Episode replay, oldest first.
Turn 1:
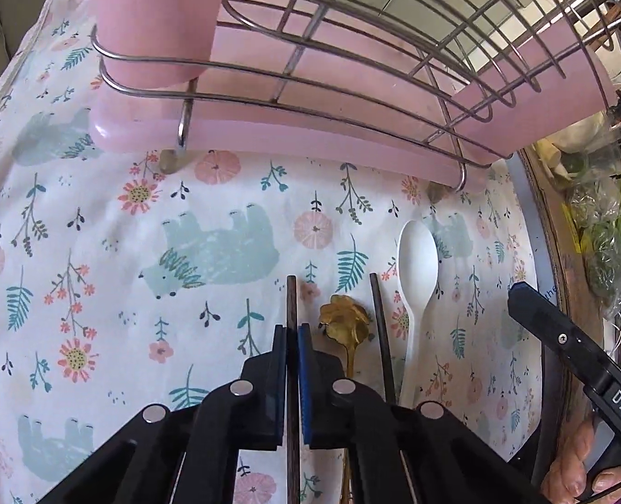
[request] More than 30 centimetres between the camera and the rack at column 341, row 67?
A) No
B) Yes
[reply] A) No
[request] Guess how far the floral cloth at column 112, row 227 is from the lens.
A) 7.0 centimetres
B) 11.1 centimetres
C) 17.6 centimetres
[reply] B) 11.1 centimetres
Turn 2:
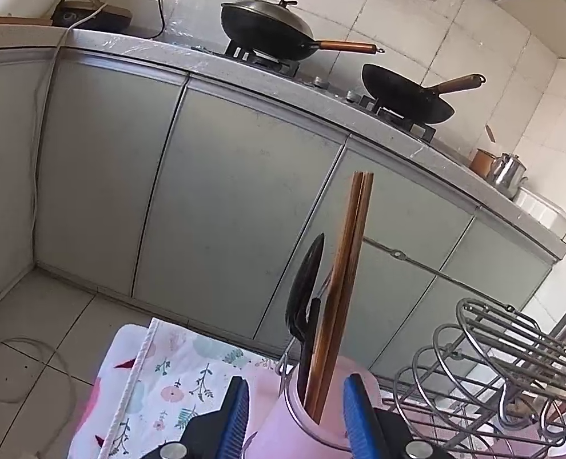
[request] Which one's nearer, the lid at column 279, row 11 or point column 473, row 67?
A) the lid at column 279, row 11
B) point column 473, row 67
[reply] A) the lid at column 279, row 11
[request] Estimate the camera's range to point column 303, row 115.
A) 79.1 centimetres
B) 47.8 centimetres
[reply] A) 79.1 centimetres
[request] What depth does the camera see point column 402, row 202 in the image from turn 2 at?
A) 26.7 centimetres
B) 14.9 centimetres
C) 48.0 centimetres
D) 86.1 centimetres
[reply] D) 86.1 centimetres
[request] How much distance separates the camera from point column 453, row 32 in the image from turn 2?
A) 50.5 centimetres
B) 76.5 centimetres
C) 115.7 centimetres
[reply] C) 115.7 centimetres
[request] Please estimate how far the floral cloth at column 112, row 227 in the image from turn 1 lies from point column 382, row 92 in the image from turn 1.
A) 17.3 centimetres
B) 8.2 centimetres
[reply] A) 17.3 centimetres
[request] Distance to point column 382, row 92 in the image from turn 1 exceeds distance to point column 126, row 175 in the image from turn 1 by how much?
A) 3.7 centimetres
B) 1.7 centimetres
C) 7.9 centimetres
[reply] A) 3.7 centimetres
